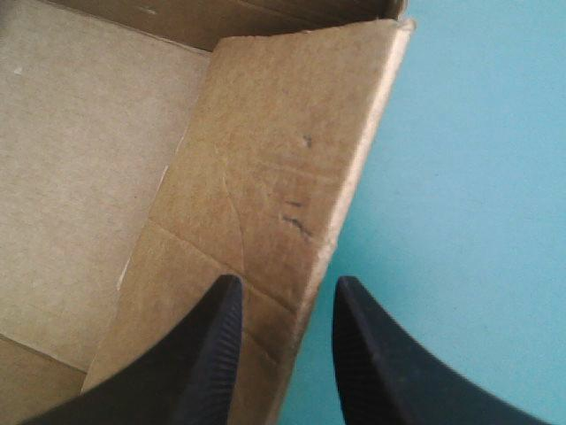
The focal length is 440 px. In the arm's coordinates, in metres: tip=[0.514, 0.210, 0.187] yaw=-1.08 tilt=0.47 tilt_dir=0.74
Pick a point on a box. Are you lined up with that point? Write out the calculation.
Box: at (142, 189)
Where the gripper would land: (286, 306)
Error right in the image ≈ -0.085 m
Error up in the image ≈ 0.041 m
Image right, in the arm's axes = (cos(yaw), sin(yaw)) = (cos(-1.08), sin(-1.08)) = (0.471, -0.882)
Image up, in the arm's axes = (-sin(yaw), cos(yaw)) = (0.882, 0.471)
Move = error right × image right + error up × image up = -0.085 × (0.471, -0.882) + 0.041 × (0.882, 0.471) = (-0.004, 0.094) m
Target = tip + move = (0.514, 0.210) + (-0.004, 0.094) = (0.510, 0.304) m
Distance to move = √((-0.004)² + 0.094²) = 0.094 m
Lined up (within 0.02 m)? 0.094 ≥ 0.02, so no
